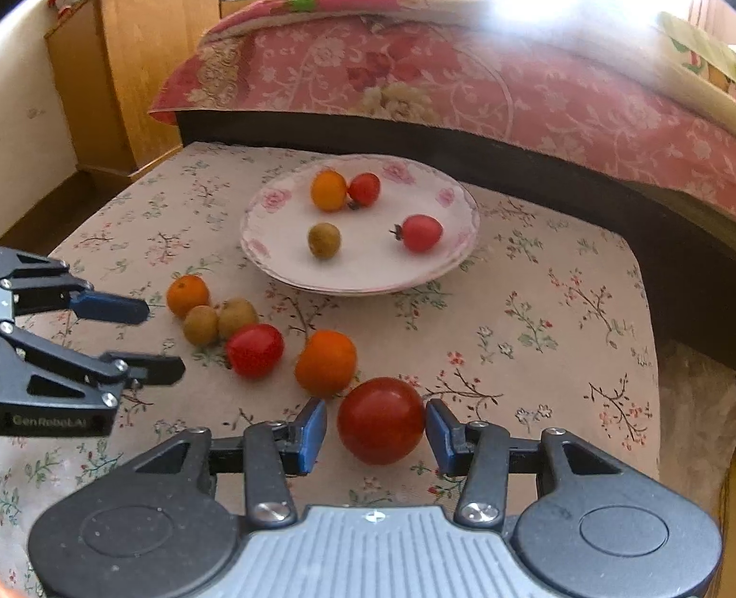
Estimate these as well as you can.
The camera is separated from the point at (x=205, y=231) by 0.302 meters.
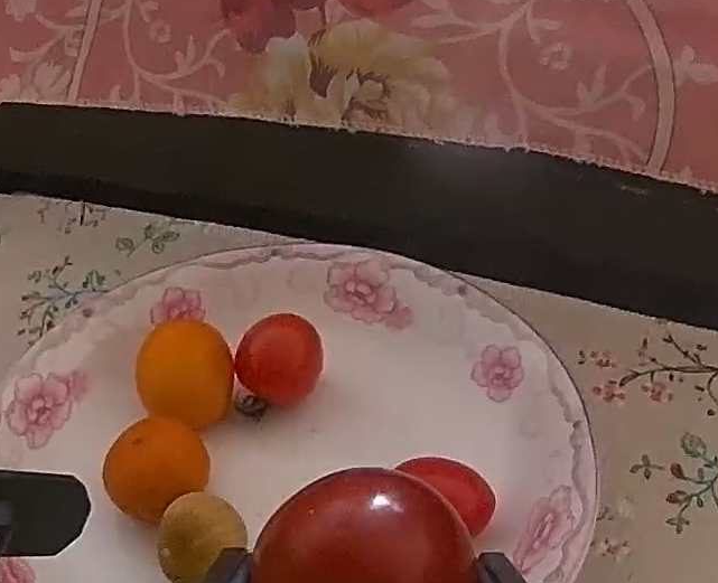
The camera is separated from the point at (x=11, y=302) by 0.331 meters.
